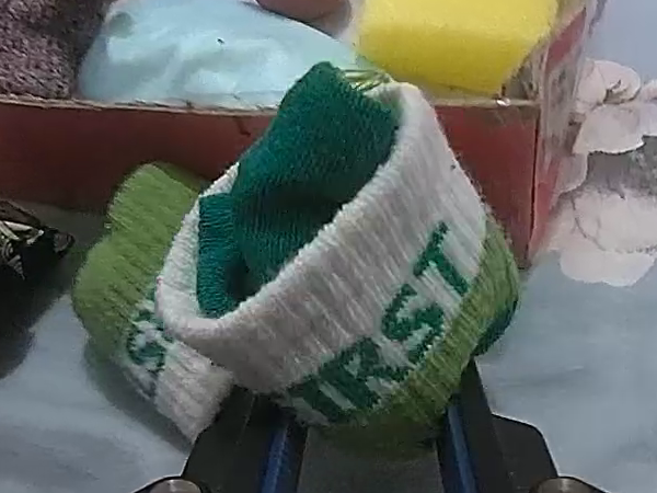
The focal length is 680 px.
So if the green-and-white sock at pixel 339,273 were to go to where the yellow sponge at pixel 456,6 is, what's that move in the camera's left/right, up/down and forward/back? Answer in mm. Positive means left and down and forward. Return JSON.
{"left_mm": -27, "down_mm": -64, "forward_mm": 99}
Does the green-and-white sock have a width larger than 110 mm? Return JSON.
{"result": false}
